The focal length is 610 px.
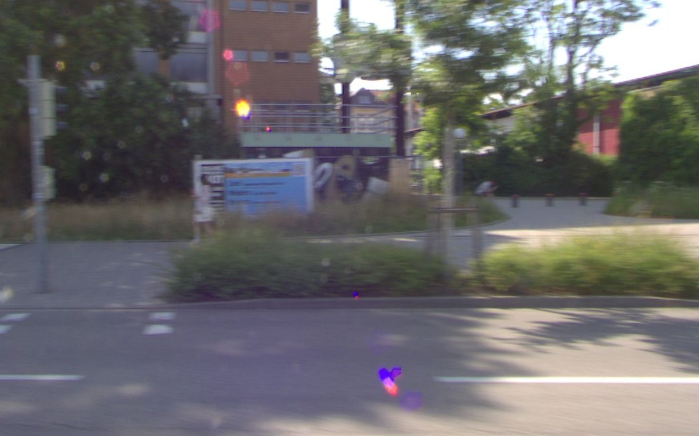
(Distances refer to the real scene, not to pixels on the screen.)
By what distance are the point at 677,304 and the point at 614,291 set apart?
2.43 feet

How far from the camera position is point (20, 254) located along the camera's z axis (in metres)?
12.6

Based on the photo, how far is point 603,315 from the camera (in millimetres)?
7704

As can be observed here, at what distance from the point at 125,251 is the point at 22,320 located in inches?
226

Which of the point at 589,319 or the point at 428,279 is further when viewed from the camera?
the point at 428,279

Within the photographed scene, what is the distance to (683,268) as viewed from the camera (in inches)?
328

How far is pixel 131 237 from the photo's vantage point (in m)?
15.0

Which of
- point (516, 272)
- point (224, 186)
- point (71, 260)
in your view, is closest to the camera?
point (516, 272)

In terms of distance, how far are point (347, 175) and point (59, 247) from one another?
28.7 feet

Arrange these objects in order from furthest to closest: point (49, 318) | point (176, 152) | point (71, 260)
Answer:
point (176, 152)
point (71, 260)
point (49, 318)

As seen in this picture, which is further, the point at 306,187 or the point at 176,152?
the point at 176,152

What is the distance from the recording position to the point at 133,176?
24.0 metres

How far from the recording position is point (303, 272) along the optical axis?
26.6ft

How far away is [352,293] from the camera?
8572mm

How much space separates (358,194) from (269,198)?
2.64 m

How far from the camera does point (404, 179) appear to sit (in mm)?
19830

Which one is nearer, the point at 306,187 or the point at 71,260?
the point at 71,260

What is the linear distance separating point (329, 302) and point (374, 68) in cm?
312

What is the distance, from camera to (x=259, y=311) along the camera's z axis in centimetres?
785

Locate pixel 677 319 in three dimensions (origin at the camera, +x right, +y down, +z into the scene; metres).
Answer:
(3.86, 1.15, 7.52)

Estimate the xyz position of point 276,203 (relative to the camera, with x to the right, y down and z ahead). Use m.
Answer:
(-2.14, -0.39, 17.50)

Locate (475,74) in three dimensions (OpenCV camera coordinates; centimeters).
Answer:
(161, -180, 798)

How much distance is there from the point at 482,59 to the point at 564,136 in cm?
3547
